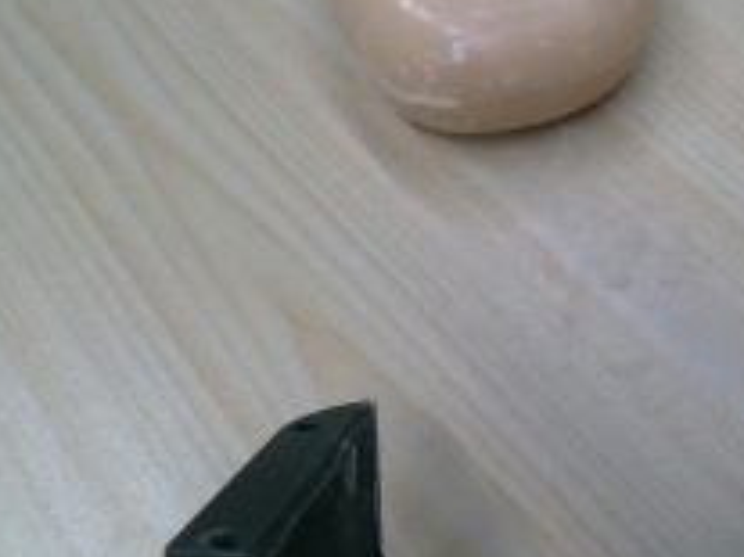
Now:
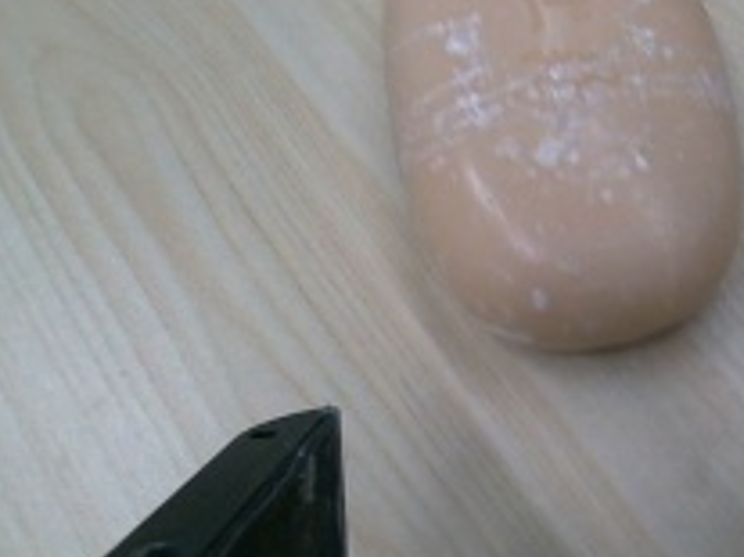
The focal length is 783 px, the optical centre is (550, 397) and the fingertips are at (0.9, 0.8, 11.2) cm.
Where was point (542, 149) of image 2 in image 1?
out of view
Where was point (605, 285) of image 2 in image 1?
[520, 29]
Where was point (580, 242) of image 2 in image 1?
out of view
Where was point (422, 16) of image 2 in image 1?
out of view
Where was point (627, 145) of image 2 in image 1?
out of view
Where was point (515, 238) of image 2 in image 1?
out of view
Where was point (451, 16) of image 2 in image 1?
out of view
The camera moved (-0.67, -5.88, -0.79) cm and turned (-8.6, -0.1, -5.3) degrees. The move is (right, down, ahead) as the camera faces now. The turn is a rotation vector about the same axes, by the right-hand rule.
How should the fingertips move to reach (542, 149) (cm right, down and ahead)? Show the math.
Same point in image 1: out of view, so can't triangulate
Estimated depth ≈ 12.1 cm
Right of the camera = (x − centre x) × depth ÷ focal length = (542 − 550) × 12.1 ÷ 783 = -0.1 cm
Down from the camera = (y − centre y) × depth ÷ focal length = (149 − 397) × 12.1 ÷ 783 = -3.8 cm
From the fingertips = (right, down, depth) − fingertips = (-0.1, -3.8, 12.1) − (0.9, 0.8, 11.2) = (-1.0, -4.6, 0.9) cm
Between the fingers? no
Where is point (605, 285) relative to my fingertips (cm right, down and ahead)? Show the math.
Same point in image 1: (520, 29)
Lens distortion: small
Corrected for the turn = (520, 29) rotated by (8.6, 0.1, 5.3) degrees = (562, -128)
Shift in y = -128 − 285 = -413 px
Pixels from centre = -128 − 397 = -525 px
Depth = (focal length × move down − pixels from centre × move ahead) ÷ shift = (783 × (-5.88) − (-525) × (-0.79)) ÷ (-413) = (-4604.04 − 414.75) ÷ (-413) = -5018.79 ÷ (-413) = 12.2 cm
Right of the camera = (x − centre x) × depth ÷ focal length = (605 − 550) × 12.2 ÷ 783 = 0.9 cm
Down from the camera = (y − centre y) × depth ÷ focal length = (285 − 397) × 12.2 ÷ 783 = -1.7 cm
From the fingertips = (right, down, depth) − fingertips = (0.9, -1.7, 12.2) − (0.9, 0.8, 11.2) = (0.0, -2.5, 1.0) cm
Between the fingers? no
